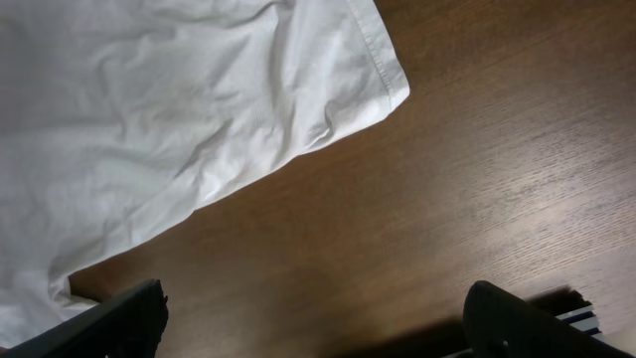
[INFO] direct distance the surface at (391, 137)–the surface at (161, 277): 289 mm
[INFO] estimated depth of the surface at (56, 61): 308 mm
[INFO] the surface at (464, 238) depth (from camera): 318 mm
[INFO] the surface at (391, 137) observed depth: 300 mm
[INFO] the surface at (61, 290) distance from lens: 366 mm
